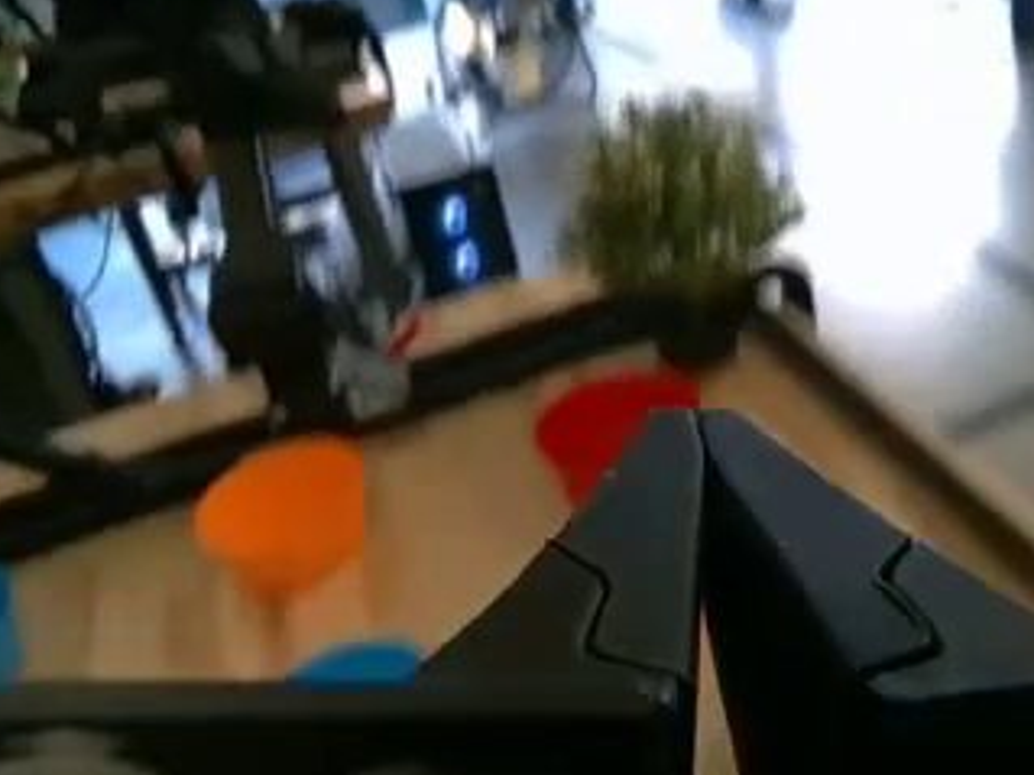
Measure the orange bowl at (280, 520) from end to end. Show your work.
Actual size ~ 11.6 cm
Edge pixels: (196, 517), (364, 517)
Apparent size = 364 - 196 = 168 px
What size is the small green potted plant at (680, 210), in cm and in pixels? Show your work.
Actual size ~ 15.0 cm
Edge pixels: (638, 297), (729, 111)
Apparent size = sqrt((729 - 638)**2 + (297 - 111)**2) = 207 px
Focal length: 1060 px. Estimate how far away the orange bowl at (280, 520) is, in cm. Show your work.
Depth = focal length * actual size / apparent size = 1060 * 11.6 / 168 = 73.2 cm
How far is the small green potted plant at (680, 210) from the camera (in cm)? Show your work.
Depth = focal length * actual size / apparent size = 1060 * 15.0 / 207 = 76.8 cm
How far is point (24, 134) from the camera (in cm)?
173.6
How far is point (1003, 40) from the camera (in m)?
3.899
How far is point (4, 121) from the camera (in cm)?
172.5
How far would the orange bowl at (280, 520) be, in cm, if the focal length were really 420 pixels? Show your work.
Depth = focal length * actual size / apparent size = 420 * 11.6 / 168 = 29.0 cm
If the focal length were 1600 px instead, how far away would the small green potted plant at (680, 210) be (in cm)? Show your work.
Depth = focal length * actual size / apparent size = 1600 * 15.0 / 207 = 115.9 cm
